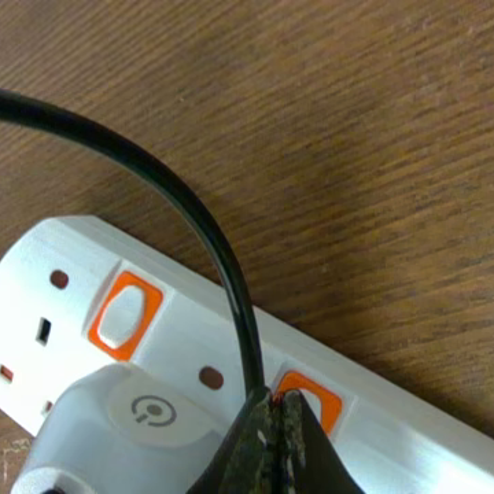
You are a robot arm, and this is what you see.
Find the depth of the orange switch @ (129, 308).
0.121m
Whats the length of the orange switch @ (129, 308)
0.022m
